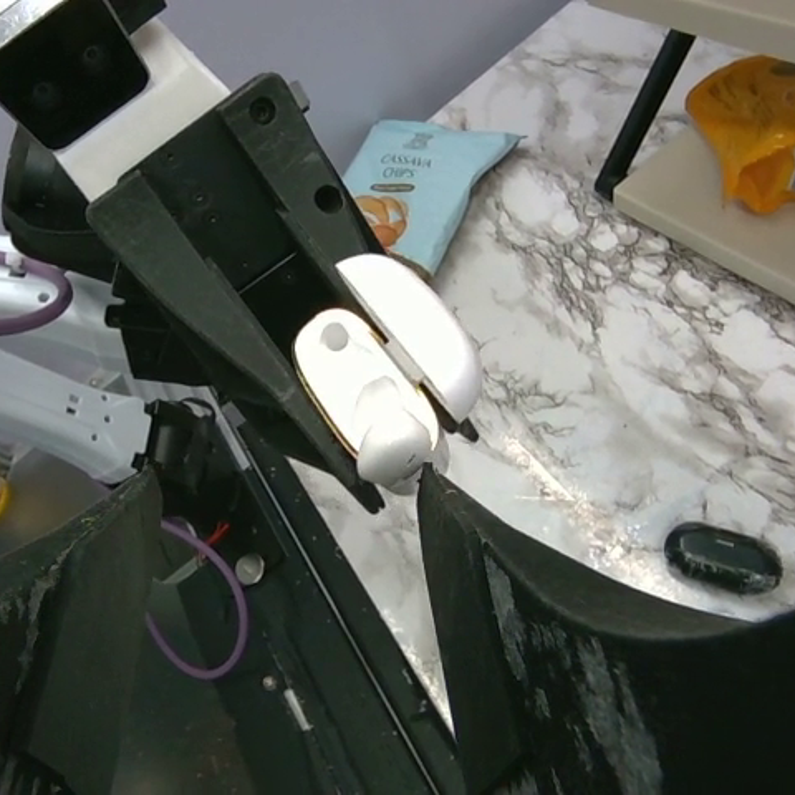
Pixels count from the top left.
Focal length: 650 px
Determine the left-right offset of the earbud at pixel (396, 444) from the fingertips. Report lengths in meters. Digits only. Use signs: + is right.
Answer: +0.024
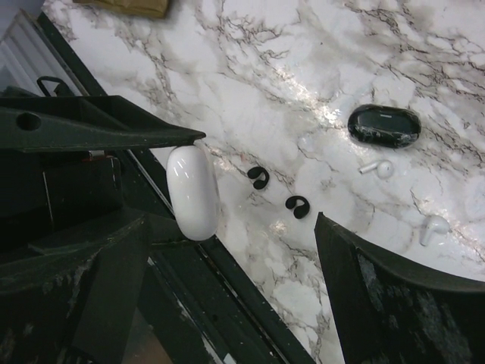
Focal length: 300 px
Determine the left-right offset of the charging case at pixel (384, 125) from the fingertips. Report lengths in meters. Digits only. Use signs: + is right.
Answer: +0.142
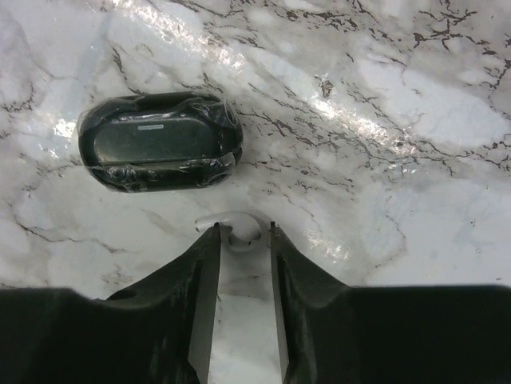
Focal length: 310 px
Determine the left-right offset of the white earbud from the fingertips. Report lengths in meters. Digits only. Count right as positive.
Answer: -0.002
